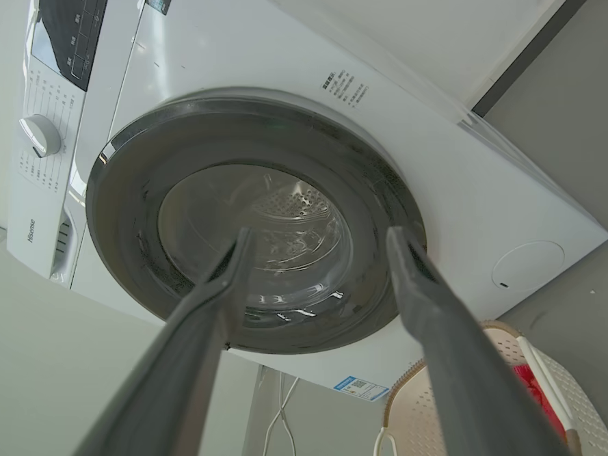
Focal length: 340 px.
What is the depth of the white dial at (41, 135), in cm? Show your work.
Actual span: about 5.5 cm
Edge pixels: (34, 115), (49, 155)
Apparent span = sqrt((49 - 34)^2 + (155 - 115)^2) = 43 px
Distance from the camera = focal length * actual span / apparent span = 340 * 5.5 / 43 = 43.5 cm
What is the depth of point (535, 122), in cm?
78.7
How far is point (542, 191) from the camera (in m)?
0.46
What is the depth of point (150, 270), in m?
0.55
